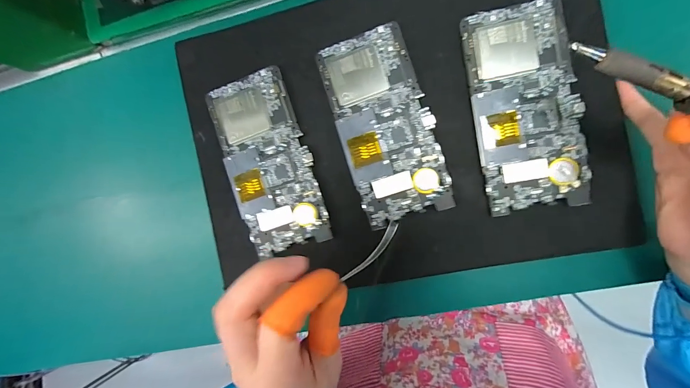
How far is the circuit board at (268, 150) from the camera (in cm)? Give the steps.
Endpoints: (242, 78), (294, 244)
True size ≈ 15.1 cm
Apparent size = sqrt((294 - 242)^2 + (244 - 78)^2) = 174 px
Focal length ≈ 310 px
Distance from the camera = focal length * true size / apparent size = 310 * 15.1 / 174 = 26.9 cm
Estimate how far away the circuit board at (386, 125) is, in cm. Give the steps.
Endpoints: (361, 33), (415, 211)
True size ≈ 15.2 cm
Apparent size = sqrt((415 - 361)^2 + (211 - 33)^2) = 186 px
Distance from the camera = focal length * true size / apparent size = 310 * 15.2 / 186 = 25.3 cm
